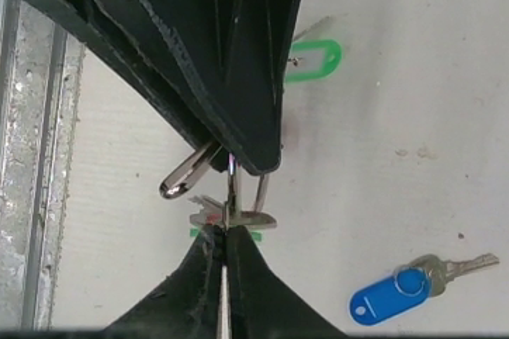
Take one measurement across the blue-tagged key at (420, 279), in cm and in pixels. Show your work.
Actual size ≈ 2.3 cm
Opposite edges: (412, 261), (429, 297)
Size in pixels = √((429 − 412)² + (297 − 261)²) = 40 px
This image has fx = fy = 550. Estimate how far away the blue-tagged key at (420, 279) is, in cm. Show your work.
Depth = focal length × actual size / size in pixels = 550 × 2.3 / 40 = 31.6 cm
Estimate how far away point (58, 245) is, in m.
0.329
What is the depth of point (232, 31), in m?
0.142
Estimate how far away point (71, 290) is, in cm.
32.9
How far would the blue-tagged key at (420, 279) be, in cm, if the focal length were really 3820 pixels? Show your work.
Depth = focal length × actual size / size in pixels = 3820 × 2.3 / 40 = 219.7 cm
